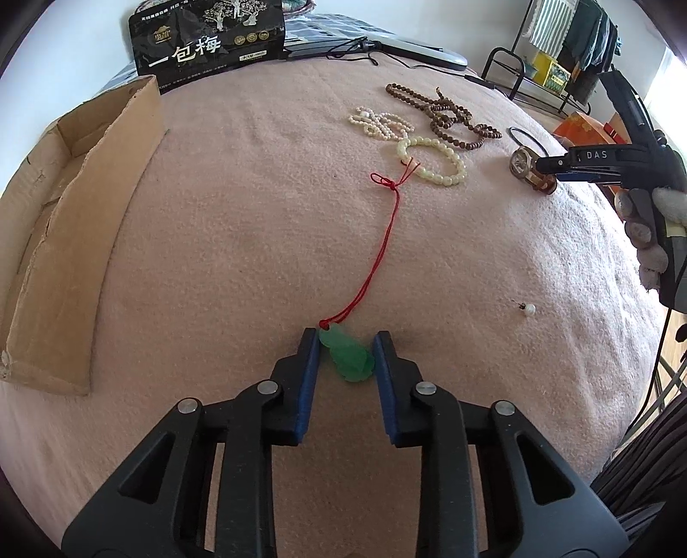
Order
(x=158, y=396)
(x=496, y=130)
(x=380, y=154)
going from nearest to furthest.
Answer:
(x=158, y=396)
(x=380, y=154)
(x=496, y=130)

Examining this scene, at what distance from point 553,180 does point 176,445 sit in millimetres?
334

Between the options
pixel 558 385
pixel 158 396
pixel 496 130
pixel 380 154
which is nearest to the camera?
pixel 158 396

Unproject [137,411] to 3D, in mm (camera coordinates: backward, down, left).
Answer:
(-88, 71, 104)

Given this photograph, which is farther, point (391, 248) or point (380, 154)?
point (380, 154)

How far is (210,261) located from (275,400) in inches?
3.66

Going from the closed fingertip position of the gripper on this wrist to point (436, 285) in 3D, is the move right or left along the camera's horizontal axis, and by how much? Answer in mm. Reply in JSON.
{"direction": "right", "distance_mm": 51}

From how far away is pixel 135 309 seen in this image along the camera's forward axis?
4.45 inches

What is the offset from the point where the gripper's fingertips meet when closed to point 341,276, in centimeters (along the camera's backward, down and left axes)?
(-0.7, -3.2, 0.1)

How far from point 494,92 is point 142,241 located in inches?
24.03

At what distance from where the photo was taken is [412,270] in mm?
145

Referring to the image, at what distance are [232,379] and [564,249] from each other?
26.9cm

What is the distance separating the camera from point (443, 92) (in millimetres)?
308

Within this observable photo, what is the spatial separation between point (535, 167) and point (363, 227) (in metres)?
0.208

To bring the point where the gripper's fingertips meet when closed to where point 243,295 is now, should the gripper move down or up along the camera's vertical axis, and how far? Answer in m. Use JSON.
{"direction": "up", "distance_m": 0.022}

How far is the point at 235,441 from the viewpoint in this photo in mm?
52

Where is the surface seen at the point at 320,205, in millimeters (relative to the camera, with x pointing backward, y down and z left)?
(-160, -40, 14)

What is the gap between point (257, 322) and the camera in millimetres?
121

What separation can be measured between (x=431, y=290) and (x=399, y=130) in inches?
6.46

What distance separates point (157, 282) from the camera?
123 mm

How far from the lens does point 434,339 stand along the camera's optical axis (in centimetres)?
12.6

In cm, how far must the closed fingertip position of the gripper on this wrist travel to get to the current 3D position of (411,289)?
4.4

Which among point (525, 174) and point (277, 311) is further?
point (525, 174)

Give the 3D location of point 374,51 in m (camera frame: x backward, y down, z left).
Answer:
(-0.391, -0.434, -0.059)

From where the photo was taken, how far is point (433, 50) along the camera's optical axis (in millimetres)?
380

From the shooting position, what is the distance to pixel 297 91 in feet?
0.812

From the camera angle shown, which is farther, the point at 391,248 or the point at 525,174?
the point at 525,174
